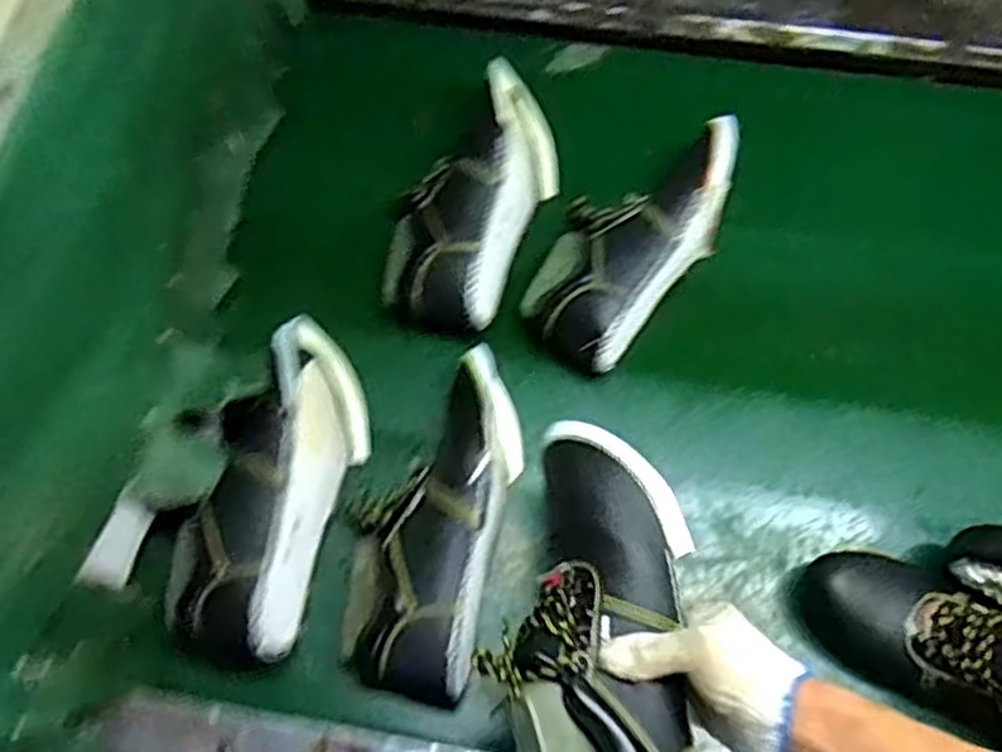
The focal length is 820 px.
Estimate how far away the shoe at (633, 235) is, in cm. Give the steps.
Opposite edges: (736, 116), (543, 344)
Physical size across the view ≈ 29.8 cm
Size in the image = √((736 - 543)² + (344 - 116)²) = 299 px
Depth = focal length × physical size / size in the image = 820 × 29.8 / 299 = 81.7 cm
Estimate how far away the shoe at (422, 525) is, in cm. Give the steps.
Opposite edges: (481, 342), (394, 692)
Physical size across the view ≈ 31.8 cm
Size in the image = √((481 - 394)² + (692 - 342)²) = 361 px
Depth = focal length × physical size / size in the image = 820 × 31.8 / 361 = 72.2 cm
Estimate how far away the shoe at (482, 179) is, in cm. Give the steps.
Opposite edges: (523, 80), (401, 317)
Physical size across the view ≈ 27.6 cm
Size in the image = √((523 - 401)² + (317 - 80)²) = 267 px
Depth = focal length × physical size / size in the image = 820 × 27.6 / 267 = 84.8 cm
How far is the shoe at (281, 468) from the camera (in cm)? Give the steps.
Opposite edges: (332, 338), (206, 657)
Physical size across the view ≈ 30.3 cm
Size in the image = √((332 - 206)² + (657 - 338)²) = 343 px
Depth = focal length × physical size / size in the image = 820 × 30.3 / 343 = 72.4 cm
